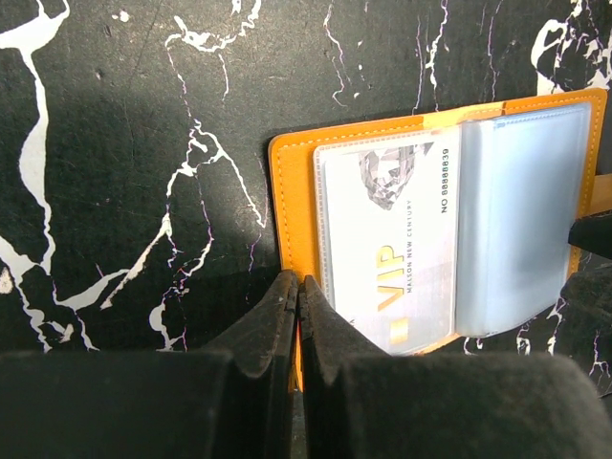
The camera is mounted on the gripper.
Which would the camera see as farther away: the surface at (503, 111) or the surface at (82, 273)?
Ranking the surface at (503, 111) and the surface at (82, 273) by depth, the farther comes out as the surface at (503, 111).
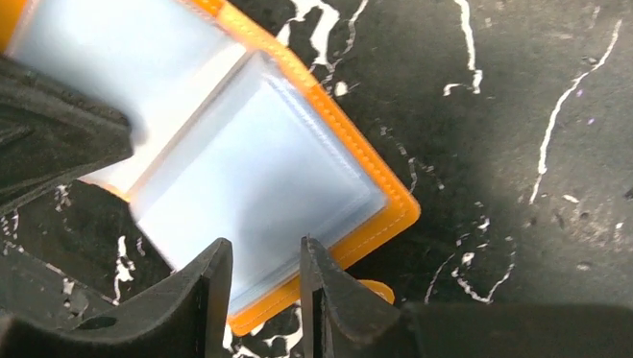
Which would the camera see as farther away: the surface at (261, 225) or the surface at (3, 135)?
Ranking the surface at (261, 225) and the surface at (3, 135) by depth, the farther comes out as the surface at (261, 225).
